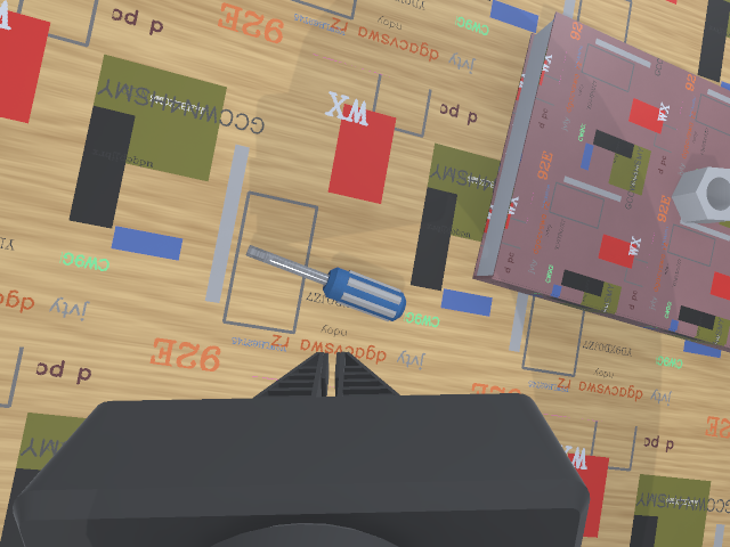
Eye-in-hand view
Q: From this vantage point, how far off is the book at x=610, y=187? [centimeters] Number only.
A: 28.7
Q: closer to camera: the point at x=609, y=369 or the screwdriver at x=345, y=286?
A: screwdriver at x=345, y=286
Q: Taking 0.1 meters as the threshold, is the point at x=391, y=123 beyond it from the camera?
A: Yes.
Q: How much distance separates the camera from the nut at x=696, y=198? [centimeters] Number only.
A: 28.3
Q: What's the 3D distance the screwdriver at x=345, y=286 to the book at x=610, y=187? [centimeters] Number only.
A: 17.7
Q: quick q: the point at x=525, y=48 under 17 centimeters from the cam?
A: No.
